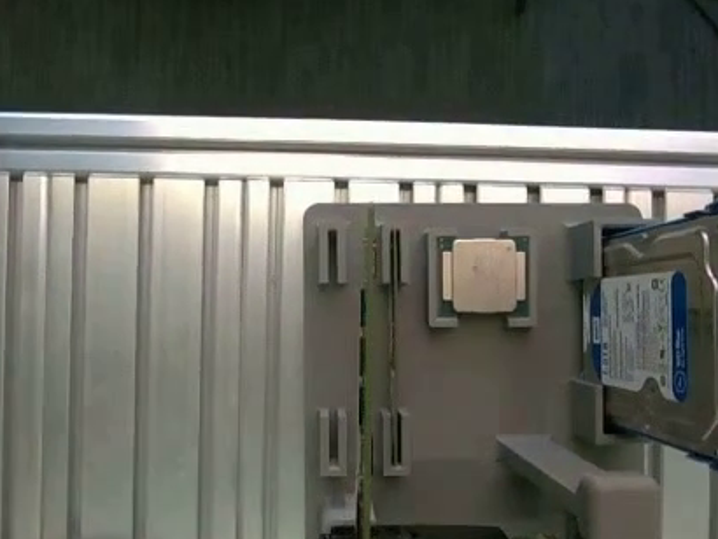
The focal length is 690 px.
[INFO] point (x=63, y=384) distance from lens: 16.0 in.
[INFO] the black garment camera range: Not in view.
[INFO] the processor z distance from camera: 16.1 in.
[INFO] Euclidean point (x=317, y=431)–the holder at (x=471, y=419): 3.7 in.
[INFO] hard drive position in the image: (x=673, y=336)
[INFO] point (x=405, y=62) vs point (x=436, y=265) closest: Point (x=436, y=265).
